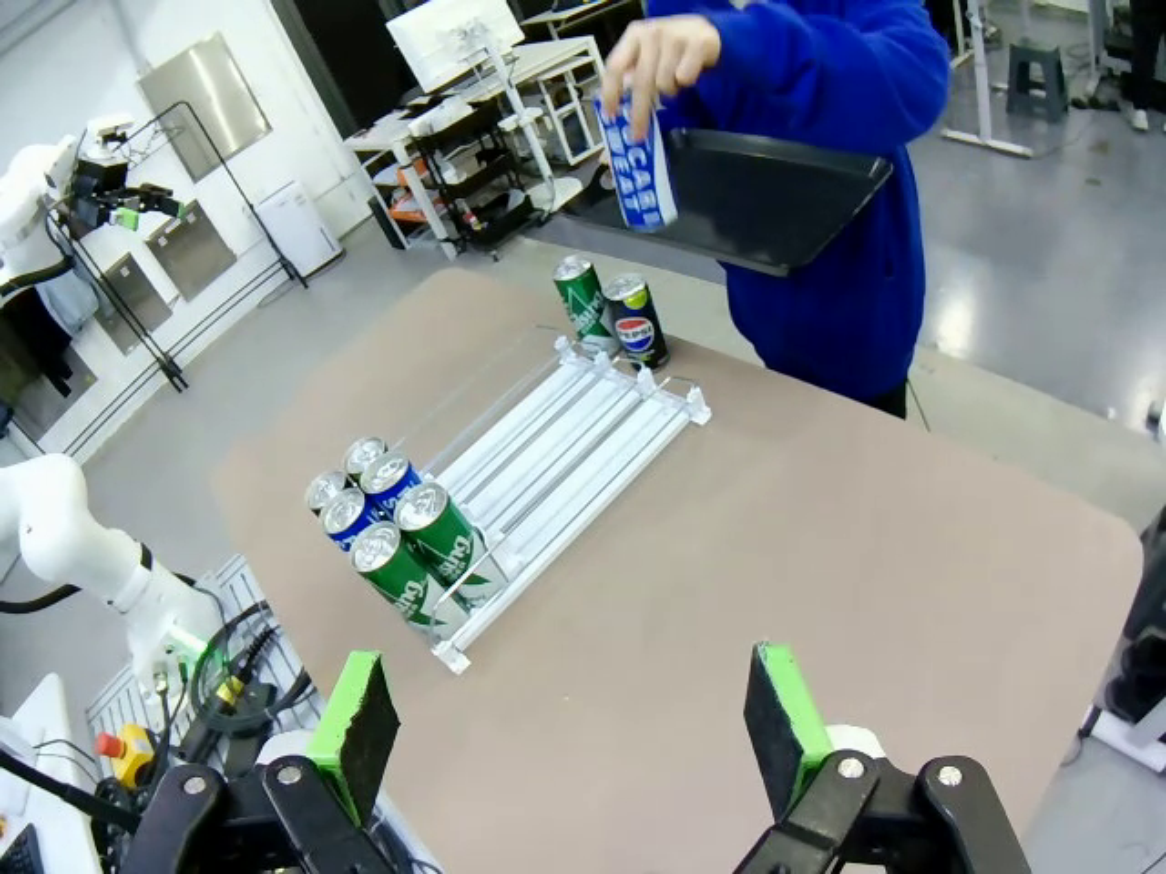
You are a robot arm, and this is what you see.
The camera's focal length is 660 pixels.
the green can at pixel <434, 527> span across:
2.0 inches
greater camera distance (the black tray at pixel <762, 201>, the green can at pixel <434, 527>):
the black tray
the can rack at pixel <565, 441> depth estimate:
29.6 inches
